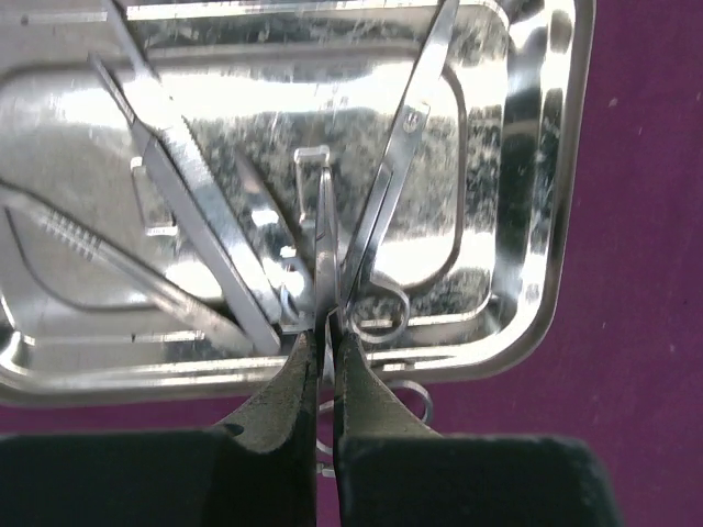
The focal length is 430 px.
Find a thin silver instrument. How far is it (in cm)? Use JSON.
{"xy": [189, 211], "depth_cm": 15.8}
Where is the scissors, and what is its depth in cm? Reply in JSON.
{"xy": [359, 280], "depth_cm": 17.1}
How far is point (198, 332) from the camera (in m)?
0.178
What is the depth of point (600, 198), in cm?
16.6
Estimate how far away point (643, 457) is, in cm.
21.5
